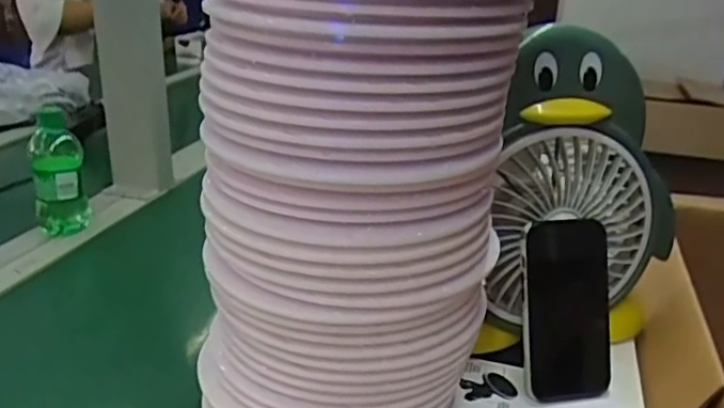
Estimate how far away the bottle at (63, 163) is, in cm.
83.5
